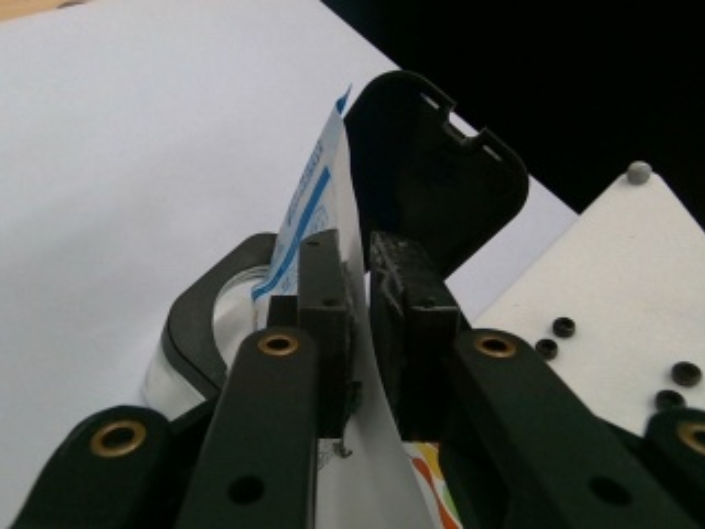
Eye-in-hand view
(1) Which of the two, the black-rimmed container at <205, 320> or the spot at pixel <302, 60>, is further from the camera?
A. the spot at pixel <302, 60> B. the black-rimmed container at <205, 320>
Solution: A
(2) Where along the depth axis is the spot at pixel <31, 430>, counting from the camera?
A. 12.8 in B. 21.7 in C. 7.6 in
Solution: C
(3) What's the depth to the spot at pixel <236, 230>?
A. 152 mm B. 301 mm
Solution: B
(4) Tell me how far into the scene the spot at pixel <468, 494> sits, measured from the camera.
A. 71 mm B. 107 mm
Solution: A
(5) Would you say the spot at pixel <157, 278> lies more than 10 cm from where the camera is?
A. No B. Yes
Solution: B
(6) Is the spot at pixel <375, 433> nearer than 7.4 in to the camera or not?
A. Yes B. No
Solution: A
